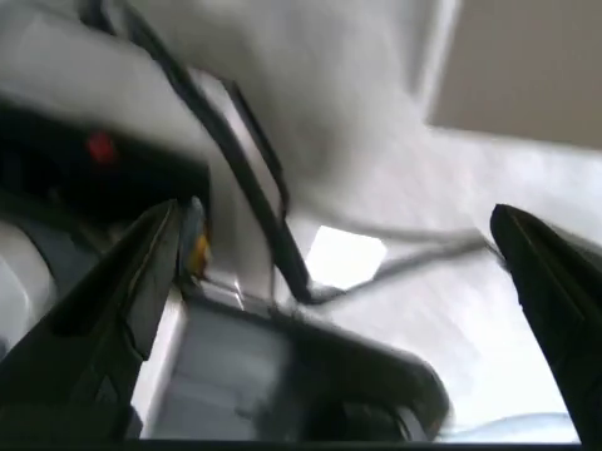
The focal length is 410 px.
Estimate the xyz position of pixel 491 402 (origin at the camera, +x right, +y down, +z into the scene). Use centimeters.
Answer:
(42.9, 40.1, 91.2)

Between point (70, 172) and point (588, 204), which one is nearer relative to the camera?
point (70, 172)

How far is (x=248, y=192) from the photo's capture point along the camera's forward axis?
53.5cm

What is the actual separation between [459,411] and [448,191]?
20.59 inches

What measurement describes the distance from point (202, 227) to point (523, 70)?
39.9 centimetres

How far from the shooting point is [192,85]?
472 millimetres

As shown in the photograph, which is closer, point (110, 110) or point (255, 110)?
point (110, 110)

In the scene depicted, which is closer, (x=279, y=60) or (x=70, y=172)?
(x=70, y=172)

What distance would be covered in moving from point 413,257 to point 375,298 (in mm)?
115

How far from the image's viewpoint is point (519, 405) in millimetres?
910

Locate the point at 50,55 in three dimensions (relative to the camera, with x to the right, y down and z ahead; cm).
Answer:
(-27.7, -18.9, 45.6)

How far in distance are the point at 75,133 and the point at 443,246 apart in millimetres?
640

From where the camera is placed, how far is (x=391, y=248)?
79.8 centimetres

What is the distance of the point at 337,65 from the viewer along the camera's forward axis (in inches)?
27.21

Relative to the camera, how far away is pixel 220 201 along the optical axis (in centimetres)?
52.8

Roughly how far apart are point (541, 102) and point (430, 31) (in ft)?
1.293

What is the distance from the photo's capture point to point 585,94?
0.966ft

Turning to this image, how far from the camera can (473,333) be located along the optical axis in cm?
85.5

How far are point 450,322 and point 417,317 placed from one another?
73mm

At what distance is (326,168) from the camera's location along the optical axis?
748 millimetres

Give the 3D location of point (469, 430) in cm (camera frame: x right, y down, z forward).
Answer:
(39.3, 47.8, 94.1)
